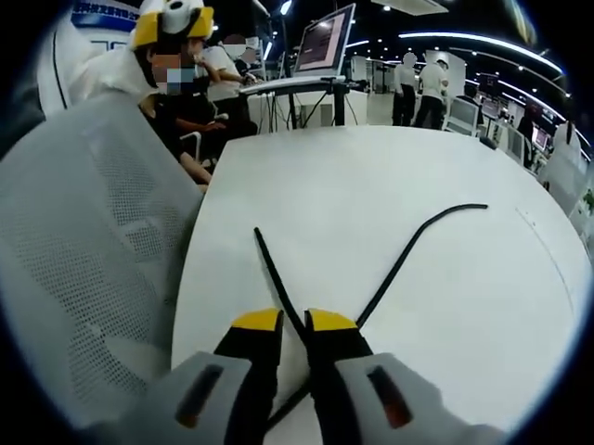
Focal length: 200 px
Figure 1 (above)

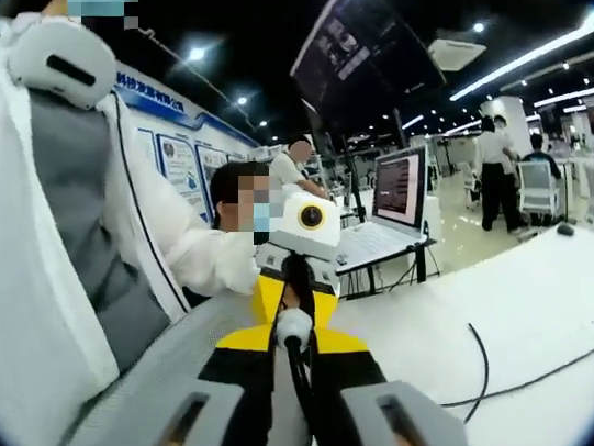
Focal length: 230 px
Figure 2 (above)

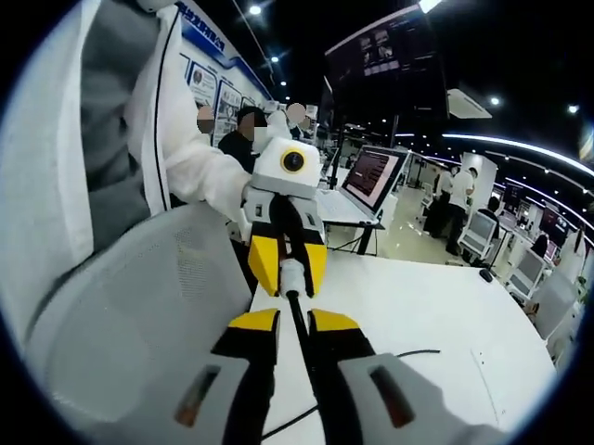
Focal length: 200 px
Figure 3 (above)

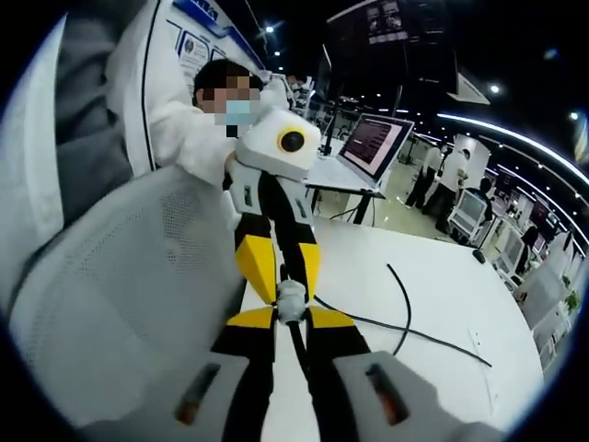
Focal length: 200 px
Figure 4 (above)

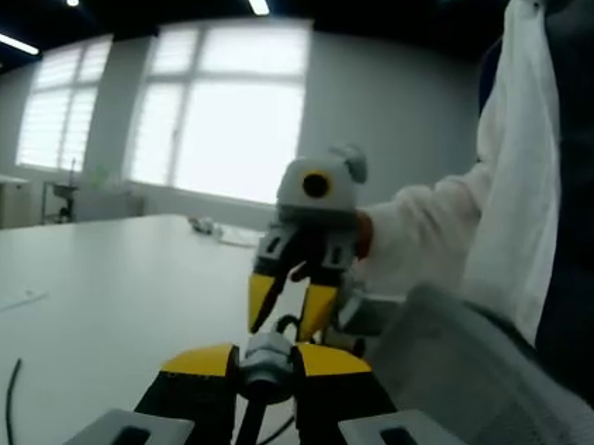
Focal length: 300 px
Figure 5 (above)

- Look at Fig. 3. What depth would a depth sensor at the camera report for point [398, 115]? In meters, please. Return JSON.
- {"value_m": 0.495}
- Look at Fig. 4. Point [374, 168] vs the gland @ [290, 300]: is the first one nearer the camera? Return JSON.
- {"value": false}
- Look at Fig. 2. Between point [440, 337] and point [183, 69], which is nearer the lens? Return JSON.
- {"value": "point [440, 337]"}
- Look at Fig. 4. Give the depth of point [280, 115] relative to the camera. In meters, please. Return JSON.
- {"value_m": 0.152}
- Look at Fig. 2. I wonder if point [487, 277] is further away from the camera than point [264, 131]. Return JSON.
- {"value": false}
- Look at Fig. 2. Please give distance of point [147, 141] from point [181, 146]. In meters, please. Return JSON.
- {"value_m": 0.541}
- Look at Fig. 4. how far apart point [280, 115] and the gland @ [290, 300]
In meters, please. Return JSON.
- {"value_m": 0.148}
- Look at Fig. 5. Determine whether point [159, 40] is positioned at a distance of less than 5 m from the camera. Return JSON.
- {"value": true}
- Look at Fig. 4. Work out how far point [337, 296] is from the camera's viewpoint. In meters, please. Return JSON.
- {"value_m": 0.372}
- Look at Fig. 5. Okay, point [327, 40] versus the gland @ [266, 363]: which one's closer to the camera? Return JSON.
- {"value": "gland @ [266, 363]"}
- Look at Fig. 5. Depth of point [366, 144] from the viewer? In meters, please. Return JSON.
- {"value_m": 2.284}
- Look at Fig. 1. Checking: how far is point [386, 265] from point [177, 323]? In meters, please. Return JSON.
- {"value_m": 0.197}
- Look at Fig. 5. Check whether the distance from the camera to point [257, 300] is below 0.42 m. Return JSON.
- {"value": true}
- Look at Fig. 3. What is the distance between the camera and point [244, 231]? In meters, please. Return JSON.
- {"value_m": 0.172}
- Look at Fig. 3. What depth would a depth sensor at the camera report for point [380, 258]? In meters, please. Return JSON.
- {"value_m": 0.673}
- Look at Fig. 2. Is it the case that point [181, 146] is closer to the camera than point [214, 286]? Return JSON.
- {"value": false}
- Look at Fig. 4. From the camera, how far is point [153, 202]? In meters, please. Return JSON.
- {"value_m": 0.190}
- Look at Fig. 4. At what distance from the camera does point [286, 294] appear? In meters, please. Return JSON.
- {"value_m": 0.121}
